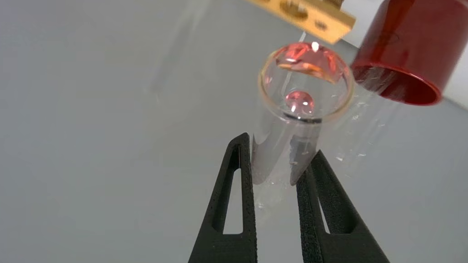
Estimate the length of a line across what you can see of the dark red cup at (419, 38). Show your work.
Physical span: about 7.4 cm
Edge pixels: (374, 17), (459, 57)
Span in pixels = sqrt((459 - 374)^2 + (57 - 17)^2) = 94 px
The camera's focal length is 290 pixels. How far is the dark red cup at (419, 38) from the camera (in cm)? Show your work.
Distance = focal length * physical span / span in pixels = 290 * 7.4 / 94 = 22.8 cm
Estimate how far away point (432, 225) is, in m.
0.484
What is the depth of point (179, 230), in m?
0.442
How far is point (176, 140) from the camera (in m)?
0.422
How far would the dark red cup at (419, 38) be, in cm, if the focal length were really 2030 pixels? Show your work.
Distance = focal length * physical span / span in pixels = 2030 * 7.4 / 94 = 159.8 cm
